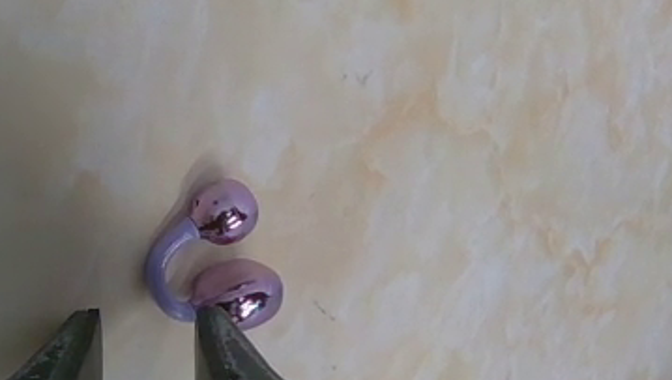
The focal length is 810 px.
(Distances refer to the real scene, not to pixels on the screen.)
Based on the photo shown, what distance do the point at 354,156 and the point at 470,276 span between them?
3.34 inches

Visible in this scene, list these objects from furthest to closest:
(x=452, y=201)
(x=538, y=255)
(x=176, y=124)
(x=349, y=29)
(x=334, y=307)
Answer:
1. (x=538, y=255)
2. (x=452, y=201)
3. (x=334, y=307)
4. (x=349, y=29)
5. (x=176, y=124)

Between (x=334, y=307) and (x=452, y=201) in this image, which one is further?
(x=452, y=201)

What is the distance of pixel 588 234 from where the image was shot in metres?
0.341

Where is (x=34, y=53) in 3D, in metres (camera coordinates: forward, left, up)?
(0.123, 0.048, 0.022)

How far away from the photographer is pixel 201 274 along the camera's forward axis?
167 millimetres

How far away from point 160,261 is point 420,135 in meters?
0.090

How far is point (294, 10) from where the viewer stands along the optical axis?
170 mm

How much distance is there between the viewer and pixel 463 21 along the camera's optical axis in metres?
0.224

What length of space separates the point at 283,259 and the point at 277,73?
44 mm

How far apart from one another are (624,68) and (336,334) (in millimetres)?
170

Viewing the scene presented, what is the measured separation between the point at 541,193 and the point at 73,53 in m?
0.201

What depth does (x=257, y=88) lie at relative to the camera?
16.7 cm

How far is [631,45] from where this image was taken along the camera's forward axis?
32.1 cm

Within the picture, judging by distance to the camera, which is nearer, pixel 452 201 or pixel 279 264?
pixel 279 264

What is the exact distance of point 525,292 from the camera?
306 millimetres

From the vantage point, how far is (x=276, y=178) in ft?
0.587

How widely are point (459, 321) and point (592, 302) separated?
0.117 meters

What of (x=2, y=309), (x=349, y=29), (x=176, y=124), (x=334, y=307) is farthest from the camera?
(x=334, y=307)

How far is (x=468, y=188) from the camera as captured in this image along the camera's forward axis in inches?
9.94

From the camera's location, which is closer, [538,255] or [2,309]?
[2,309]

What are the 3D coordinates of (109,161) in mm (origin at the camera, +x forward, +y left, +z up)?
(141, 40, 5)

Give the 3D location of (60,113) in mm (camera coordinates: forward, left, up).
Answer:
(130, 46, 13)
